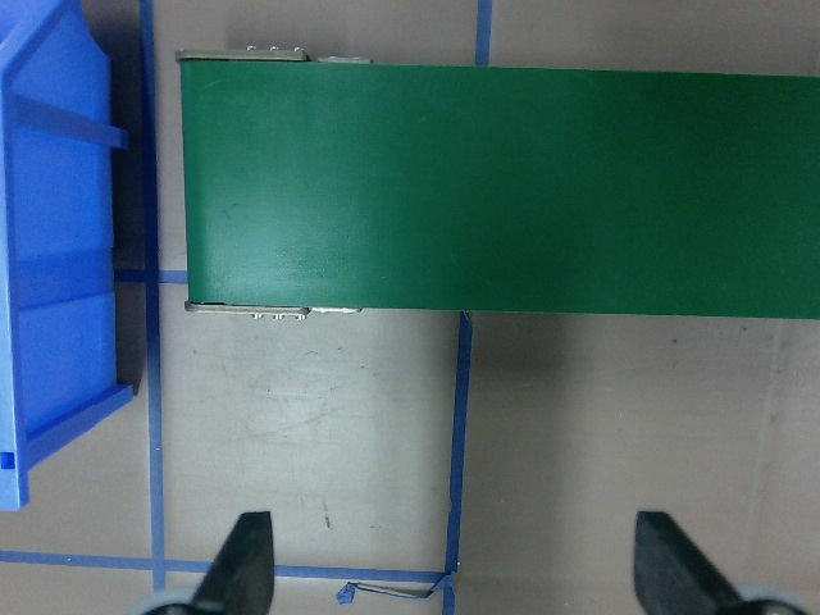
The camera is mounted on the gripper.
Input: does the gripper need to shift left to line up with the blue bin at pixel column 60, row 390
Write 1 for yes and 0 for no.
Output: 1
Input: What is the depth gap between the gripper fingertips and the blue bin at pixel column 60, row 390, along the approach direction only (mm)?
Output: 221
